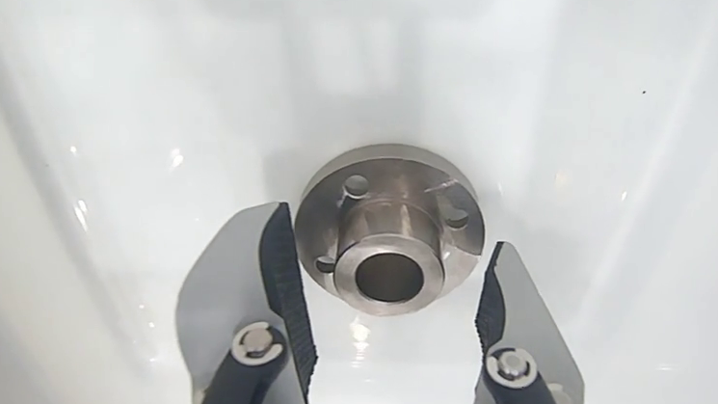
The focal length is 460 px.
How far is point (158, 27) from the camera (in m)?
0.106
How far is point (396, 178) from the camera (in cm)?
12.3
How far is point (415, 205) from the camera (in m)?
0.125
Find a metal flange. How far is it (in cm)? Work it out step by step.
Pixel: (389, 224)
Edge pixels: (361, 148), (415, 311)
Size in the image = √((415 − 361)² + (311 − 148)²) = 172 px
True size ≈ 4.7 cm
Distance = focal length × true size ÷ size in the image = 460 × 4.7 ÷ 172 = 12.6 cm
